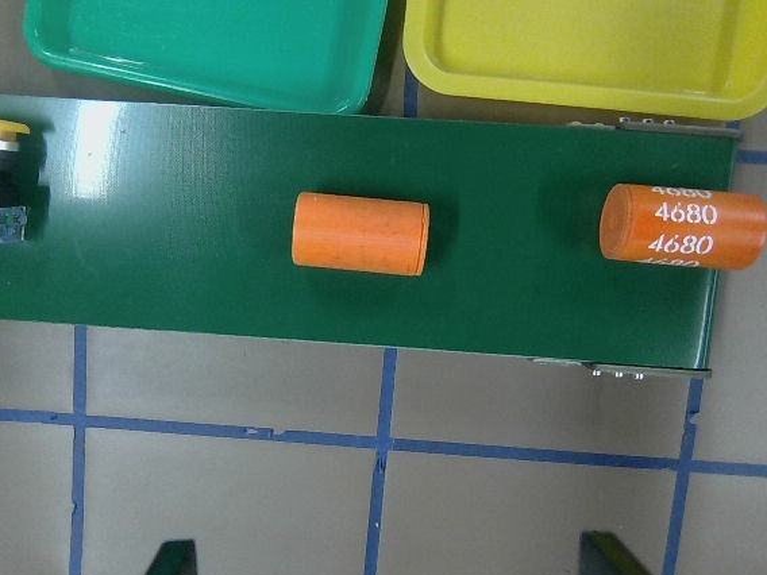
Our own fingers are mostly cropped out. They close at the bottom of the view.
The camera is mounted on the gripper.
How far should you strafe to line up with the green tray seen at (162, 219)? 12.8 cm to the left
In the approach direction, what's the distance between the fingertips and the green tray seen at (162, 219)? 26.7 cm
